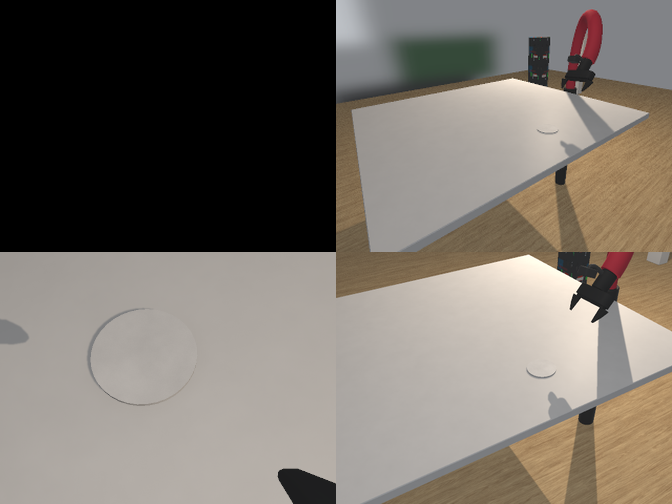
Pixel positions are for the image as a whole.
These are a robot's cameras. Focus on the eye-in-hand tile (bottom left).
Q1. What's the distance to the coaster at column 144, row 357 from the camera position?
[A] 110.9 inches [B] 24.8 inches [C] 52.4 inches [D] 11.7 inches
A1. [D]

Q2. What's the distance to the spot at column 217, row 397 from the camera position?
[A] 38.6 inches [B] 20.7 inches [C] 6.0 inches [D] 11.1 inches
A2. [D]

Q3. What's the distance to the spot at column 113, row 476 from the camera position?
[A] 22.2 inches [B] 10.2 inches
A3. [B]

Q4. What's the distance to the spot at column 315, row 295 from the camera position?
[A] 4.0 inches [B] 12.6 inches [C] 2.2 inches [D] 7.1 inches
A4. [B]

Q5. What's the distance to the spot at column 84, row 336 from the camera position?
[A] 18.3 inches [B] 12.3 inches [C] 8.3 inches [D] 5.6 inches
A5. [B]

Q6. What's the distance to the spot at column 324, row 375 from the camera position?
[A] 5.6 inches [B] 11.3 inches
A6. [B]

